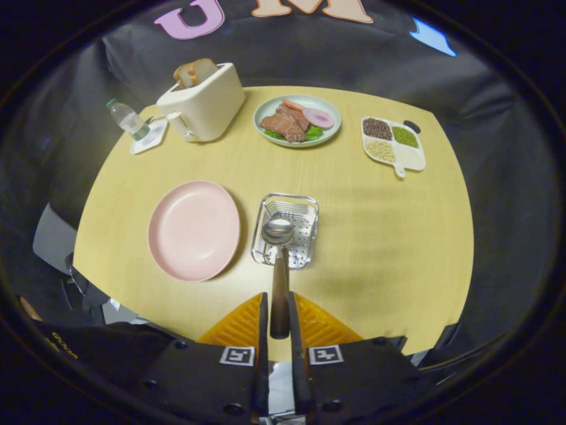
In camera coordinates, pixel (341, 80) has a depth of 49.4 cm.
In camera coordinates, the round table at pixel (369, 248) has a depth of 31.2 cm.
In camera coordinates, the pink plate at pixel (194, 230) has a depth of 34.9 cm.
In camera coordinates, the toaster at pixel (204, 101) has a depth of 30.8 cm.
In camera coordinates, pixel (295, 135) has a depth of 35.8 cm.
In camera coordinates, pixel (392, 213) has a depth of 33.1 cm.
